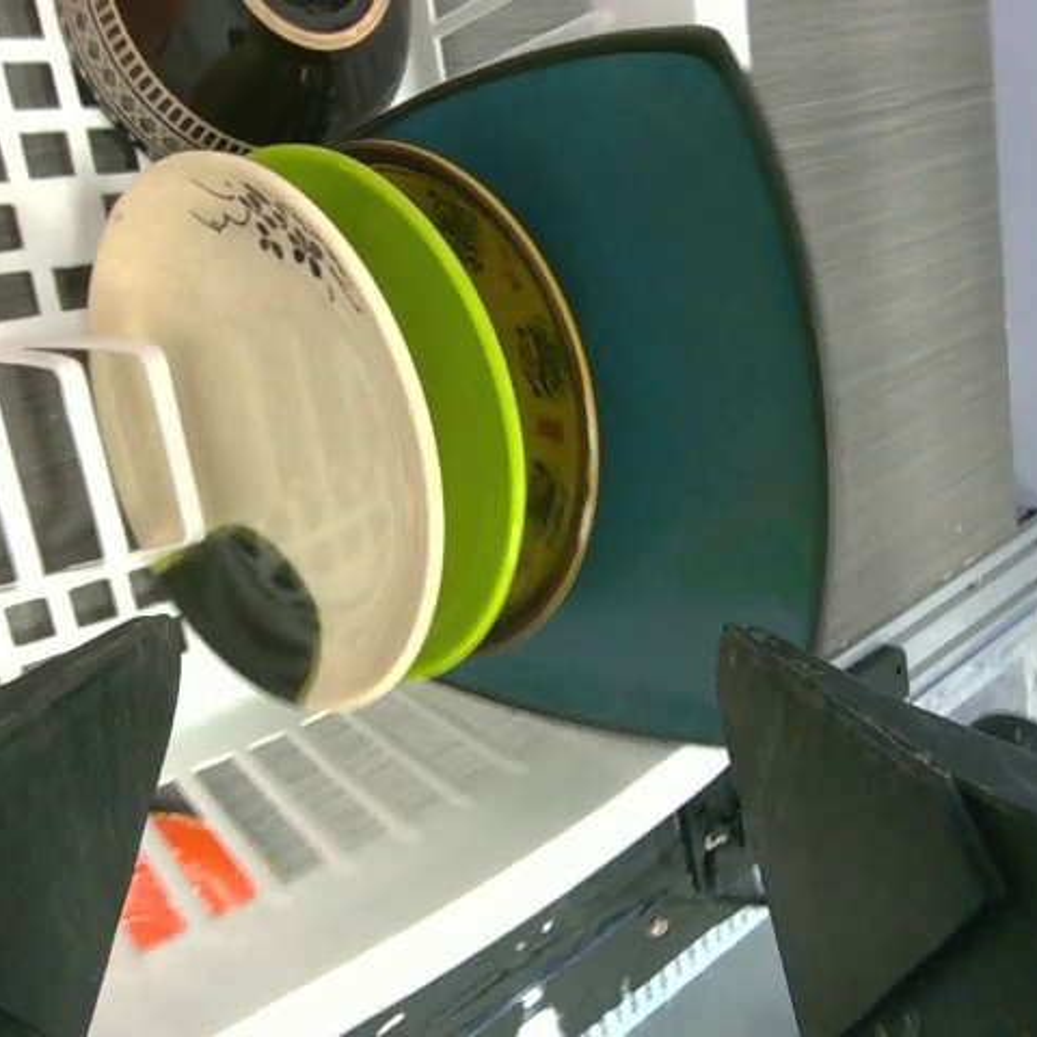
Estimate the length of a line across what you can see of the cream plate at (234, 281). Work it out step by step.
Actual size ~ 14.5 cm
Opposite edges: (191, 153), (363, 701)
Apparent size = sqrt((363 - 191)**2 + (701 - 153)**2) = 574 px
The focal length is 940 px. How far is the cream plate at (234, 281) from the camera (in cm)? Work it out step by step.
Depth = focal length * actual size / apparent size = 940 * 14.5 / 574 = 23.7 cm
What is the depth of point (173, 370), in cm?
27.4
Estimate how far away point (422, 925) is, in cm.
23.0
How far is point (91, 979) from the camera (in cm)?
11.5
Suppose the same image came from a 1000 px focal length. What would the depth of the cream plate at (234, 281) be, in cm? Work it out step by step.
Depth = focal length * actual size / apparent size = 1000 * 14.5 / 574 = 25.3 cm
